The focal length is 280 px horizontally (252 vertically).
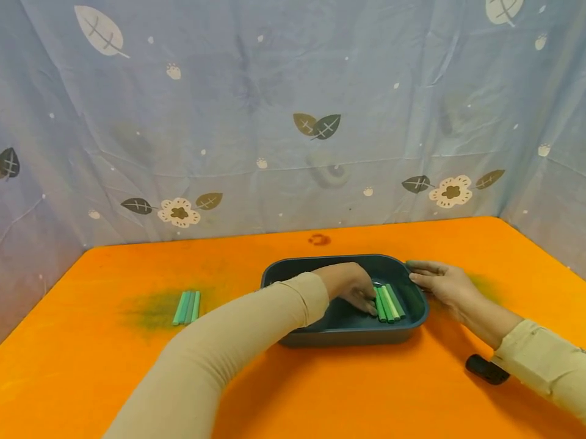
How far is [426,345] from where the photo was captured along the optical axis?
16.57 inches

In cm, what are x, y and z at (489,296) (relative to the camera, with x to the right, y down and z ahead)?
(32.9, 14.2, 48.2)

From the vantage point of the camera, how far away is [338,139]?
1.841ft

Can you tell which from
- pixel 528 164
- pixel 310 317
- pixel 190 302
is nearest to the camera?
pixel 310 317

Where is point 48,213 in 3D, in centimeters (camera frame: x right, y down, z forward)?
(-51.5, -1.5, 58.9)

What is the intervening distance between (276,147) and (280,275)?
0.902ft

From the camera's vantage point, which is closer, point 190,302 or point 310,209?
point 190,302

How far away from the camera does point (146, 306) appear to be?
513 millimetres

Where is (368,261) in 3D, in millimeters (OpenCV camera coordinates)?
(136, 82, 513)

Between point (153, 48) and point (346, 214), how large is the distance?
507 mm

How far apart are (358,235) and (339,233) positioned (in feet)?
0.148

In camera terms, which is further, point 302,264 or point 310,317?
point 302,264

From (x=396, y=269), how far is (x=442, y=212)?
0.273 m

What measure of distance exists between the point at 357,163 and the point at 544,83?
1.208 ft

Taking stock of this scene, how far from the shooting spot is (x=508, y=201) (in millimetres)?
665

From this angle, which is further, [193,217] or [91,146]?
[193,217]

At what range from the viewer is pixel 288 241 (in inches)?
26.05

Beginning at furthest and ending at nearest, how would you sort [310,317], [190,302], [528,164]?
[528,164], [190,302], [310,317]

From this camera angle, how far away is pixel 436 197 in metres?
0.658

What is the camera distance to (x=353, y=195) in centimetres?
64.7

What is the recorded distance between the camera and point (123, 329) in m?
0.470

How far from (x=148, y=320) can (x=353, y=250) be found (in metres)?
0.417

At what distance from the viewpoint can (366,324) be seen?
451 millimetres
